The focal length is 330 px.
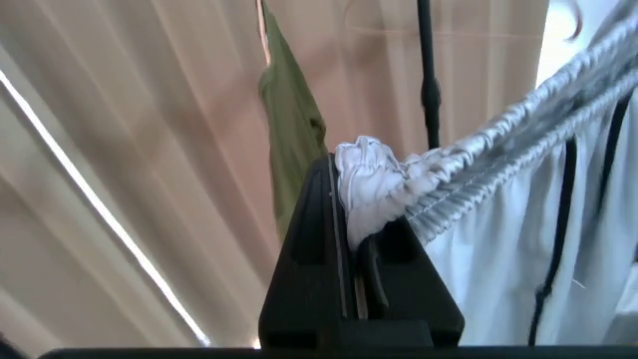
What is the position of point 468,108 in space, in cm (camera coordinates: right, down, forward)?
(45.7, -21.0, 96.4)

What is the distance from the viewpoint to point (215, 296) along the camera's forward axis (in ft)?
2.818

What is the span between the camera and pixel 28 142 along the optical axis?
20.90 inches

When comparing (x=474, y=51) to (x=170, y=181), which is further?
(x=474, y=51)

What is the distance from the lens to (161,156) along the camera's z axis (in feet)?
2.105

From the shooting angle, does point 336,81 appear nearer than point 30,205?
No

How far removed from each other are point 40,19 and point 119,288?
53.9 centimetres

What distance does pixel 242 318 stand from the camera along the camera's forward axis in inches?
36.76

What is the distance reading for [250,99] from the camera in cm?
67.9

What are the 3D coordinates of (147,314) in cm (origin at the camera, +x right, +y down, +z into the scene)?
(-40.8, 33.1, 77.7)

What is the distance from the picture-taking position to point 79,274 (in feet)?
2.171

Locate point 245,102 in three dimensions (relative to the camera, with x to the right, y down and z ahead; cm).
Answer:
(-14.5, -15.9, 67.6)

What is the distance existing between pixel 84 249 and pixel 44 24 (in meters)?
0.412

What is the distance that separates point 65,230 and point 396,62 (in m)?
0.794

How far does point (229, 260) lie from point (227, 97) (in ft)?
1.361

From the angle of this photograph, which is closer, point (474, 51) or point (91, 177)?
point (91, 177)

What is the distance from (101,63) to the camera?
1.760 ft

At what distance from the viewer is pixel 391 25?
73.8cm

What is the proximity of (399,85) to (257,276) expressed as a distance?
2.076ft

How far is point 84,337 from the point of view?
2.332 ft

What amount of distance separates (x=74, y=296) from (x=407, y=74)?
907mm
